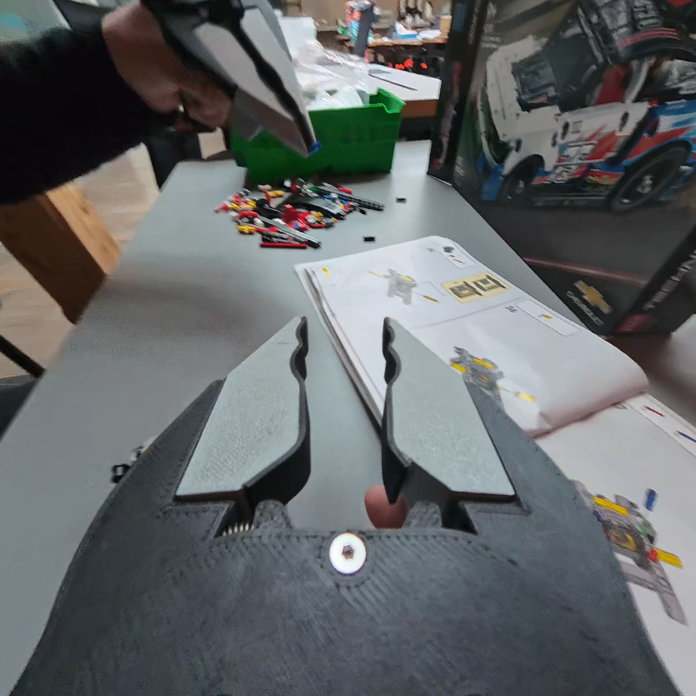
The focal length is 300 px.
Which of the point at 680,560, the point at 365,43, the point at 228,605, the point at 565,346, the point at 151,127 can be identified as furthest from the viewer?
the point at 365,43

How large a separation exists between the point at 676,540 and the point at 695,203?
0.646 ft

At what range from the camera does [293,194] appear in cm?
48.8

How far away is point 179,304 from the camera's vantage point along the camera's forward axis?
309mm

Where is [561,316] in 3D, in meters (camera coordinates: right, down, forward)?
(0.187, -0.027, 0.261)

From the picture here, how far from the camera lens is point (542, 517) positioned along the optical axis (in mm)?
59

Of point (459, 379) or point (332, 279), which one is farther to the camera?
point (332, 279)

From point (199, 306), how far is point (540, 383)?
1.024ft

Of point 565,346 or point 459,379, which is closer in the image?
point 459,379

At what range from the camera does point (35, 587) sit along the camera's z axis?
0.494ft

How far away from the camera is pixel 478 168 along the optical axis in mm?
428

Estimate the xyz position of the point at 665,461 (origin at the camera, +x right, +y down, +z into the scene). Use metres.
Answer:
(0.193, 0.069, 0.181)

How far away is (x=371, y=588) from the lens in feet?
0.150

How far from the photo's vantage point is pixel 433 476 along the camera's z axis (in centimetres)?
6.6

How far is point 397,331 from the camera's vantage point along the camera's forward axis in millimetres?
122

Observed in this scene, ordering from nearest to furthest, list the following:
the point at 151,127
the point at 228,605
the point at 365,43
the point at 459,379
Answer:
the point at 228,605, the point at 459,379, the point at 151,127, the point at 365,43

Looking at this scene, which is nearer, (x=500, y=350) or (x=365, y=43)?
(x=500, y=350)

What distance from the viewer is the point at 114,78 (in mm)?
262

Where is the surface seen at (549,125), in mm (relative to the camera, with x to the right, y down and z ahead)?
(200, -221, 297)

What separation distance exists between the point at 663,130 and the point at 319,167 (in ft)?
1.551

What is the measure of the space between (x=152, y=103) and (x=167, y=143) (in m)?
1.187

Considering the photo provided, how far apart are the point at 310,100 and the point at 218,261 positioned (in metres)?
0.472

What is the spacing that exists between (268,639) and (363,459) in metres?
0.155
